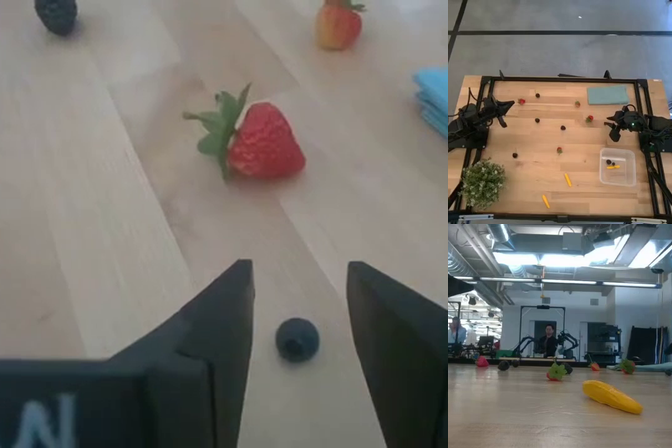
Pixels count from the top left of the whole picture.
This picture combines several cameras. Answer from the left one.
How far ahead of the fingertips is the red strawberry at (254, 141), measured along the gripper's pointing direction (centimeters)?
approximately 6.7 cm
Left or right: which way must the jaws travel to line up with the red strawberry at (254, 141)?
left
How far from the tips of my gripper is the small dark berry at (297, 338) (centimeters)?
approximately 3.7 cm
